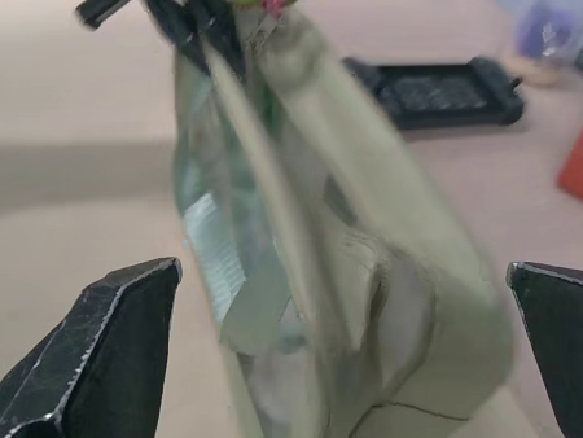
[INFO] the spot at pixel [106, 307] observed depth (centimetres): 7.3
[INFO] the spot at pixel [229, 276] distance from viewpoint (centimetres): 29.1
[INFO] distance from camera to the spot at pixel [88, 312] (centimetres): 7.3
[INFO] far object the spot at pixel [552, 353] vs the spot at pixel [568, 191]: spot at pixel [568, 191]
[INFO] the spot at pixel [229, 276] → the spot at pixel [332, 131] length (centimetres): 10.3
[INFO] the spot at pixel [524, 74] observed depth (centimetres): 63.9
[INFO] range to the spot at pixel [332, 131] (centimetres): 24.6
